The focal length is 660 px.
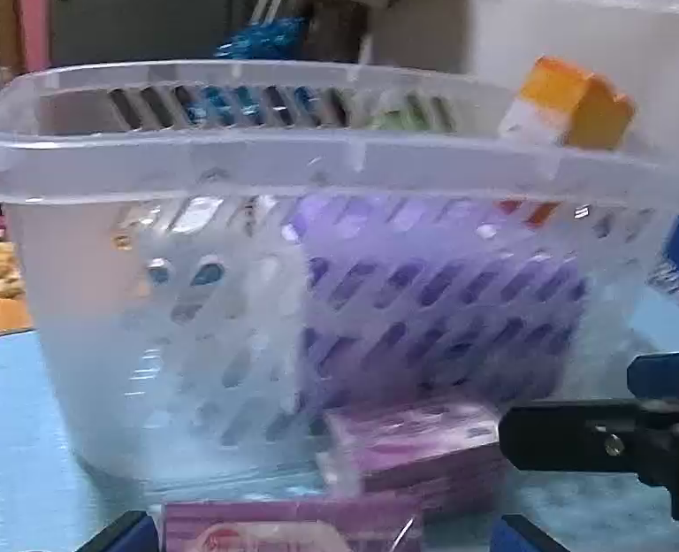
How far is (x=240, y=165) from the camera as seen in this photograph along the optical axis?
172mm

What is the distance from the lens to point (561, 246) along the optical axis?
0.23 meters

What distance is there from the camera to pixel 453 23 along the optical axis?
4.401 ft

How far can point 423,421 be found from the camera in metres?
0.22

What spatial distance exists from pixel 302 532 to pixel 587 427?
0.09 meters

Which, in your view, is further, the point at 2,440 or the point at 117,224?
the point at 2,440

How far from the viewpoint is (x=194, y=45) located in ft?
8.56

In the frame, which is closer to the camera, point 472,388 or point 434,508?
point 434,508

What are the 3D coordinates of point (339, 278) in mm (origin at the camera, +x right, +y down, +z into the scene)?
(0, 1, 210)

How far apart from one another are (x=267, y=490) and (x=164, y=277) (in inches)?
3.63

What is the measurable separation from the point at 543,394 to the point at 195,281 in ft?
0.53

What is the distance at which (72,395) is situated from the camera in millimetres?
214

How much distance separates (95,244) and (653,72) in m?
0.98

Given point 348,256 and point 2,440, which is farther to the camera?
point 2,440

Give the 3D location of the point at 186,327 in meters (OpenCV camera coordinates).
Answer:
(-0.048, 0.016, 0.202)

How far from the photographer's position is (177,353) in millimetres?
206

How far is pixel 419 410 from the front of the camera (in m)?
0.23

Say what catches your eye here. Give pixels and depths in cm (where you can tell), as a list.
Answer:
- purple box [438,305]: 23.1 cm
- clear plastic basket [323,164]
